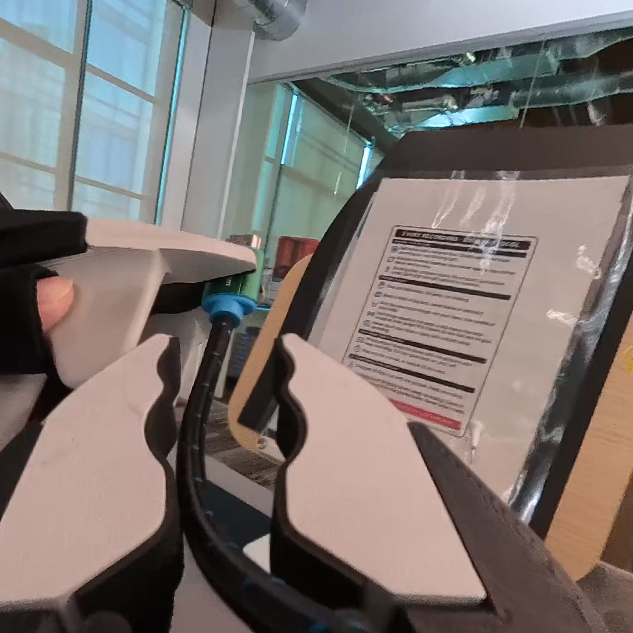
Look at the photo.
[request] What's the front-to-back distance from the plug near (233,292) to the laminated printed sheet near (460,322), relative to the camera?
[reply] 0.280 metres
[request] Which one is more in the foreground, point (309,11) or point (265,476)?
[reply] point (265,476)
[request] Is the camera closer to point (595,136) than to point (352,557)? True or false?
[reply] false
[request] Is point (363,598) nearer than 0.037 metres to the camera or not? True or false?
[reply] false
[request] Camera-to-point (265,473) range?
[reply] 2.450 metres
